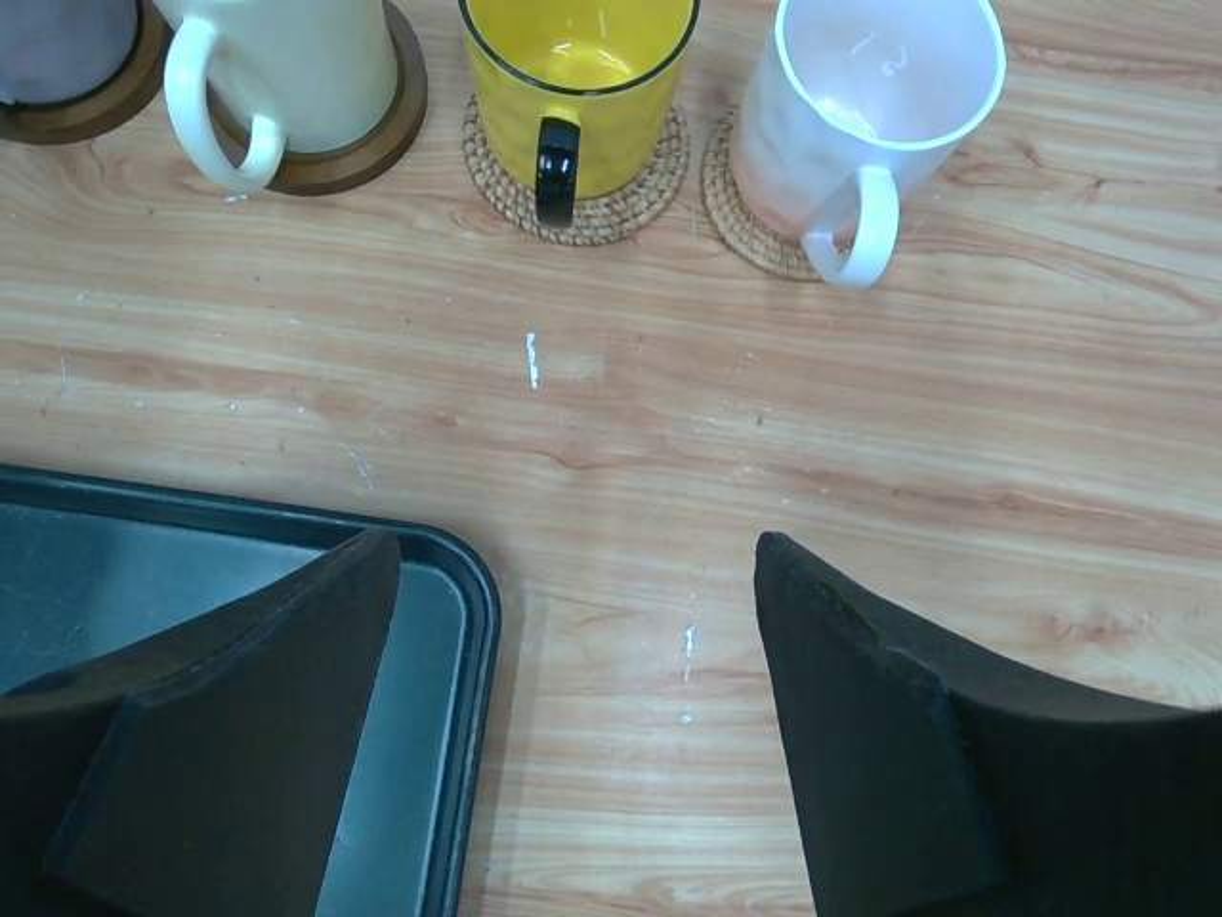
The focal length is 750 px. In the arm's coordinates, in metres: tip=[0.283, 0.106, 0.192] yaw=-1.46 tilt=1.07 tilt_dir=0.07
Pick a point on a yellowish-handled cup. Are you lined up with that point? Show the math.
Yellowish-handled cup: at (592, 109)
Where the gripper would land if lowered vertically: (554, 580)
Offset right in the picture ≈ 0.008 m
Offset up in the picture ≈ 0.165 m
Picture right, in the arm's axes = (cos(yaw), sin(yaw)) = (cos(-1.46), sin(-1.46)) = (0.111, -0.994)
Picture up, in the arm's axes = (-sin(yaw), cos(yaw)) = (0.994, 0.111)
Move = offset right · picture right + offset up · picture up = 0.008 · (0.111, -0.994) + 0.165 · (0.994, 0.111) = (0.165, 0.010) m
New position = tip + move = (0.283, 0.106) + (0.165, 0.010) = (0.448, 0.116) m
Distance to move = √(0.165² + 0.010²) = 0.165 m
Lined up (within 0.02 m)? 0.165 ≥ 0.02, so no
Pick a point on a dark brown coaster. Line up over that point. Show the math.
Dark brown coaster: at (79, 119)
Where the gripper would land if lowered vertically: (554, 580)
Offset right in the picture ≈ -0.217 m
Offset up in the picture ≈ 0.199 m
Picture right, in the arm's axes = (cos(yaw), sin(yaw)) = (cos(-1.46), sin(-1.46)) = (0.111, -0.994)
Picture up, in the arm's axes = (-sin(yaw), cos(yaw)) = (0.994, 0.111)
Move = offset right · picture right + offset up · picture up = -0.217 · (0.111, -0.994) + 0.199 · (0.994, 0.111) = (0.174, 0.238) m
New position = tip + move = (0.283, 0.106) + (0.174, 0.238) = (0.457, 0.344) m
Distance to move = √(0.174² + 0.238²) = 0.295 m
Lined up before moving (within 0.02 m)? 0.295 ≥ 0.02, so no
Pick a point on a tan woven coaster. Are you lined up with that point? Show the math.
Tan woven coaster: at (778, 256)
Where the gripper would land if lowered vertically: (554, 580)
Offset right in the picture ≈ 0.101 m
Offset up in the picture ≈ 0.151 m
Picture right, in the arm's axes = (cos(yaw), sin(yaw)) = (cos(-1.46), sin(-1.46)) = (0.111, -0.994)
Picture up, in the arm's axes = (-sin(yaw), cos(yaw)) = (0.994, 0.111)
Move = offset right · picture right + offset up · picture up = 0.101 · (0.111, -0.994) + 0.151 · (0.994, 0.111) = (0.161, -0.084) m
New position = tip + move = (0.283, 0.106) + (0.161, -0.084) = (0.444, 0.022) m
Distance to move = √(0.161² + (-0.084)²) = 0.182 m
Lined up (within 0.02 m)? 0.182 ≥ 0.02, so no
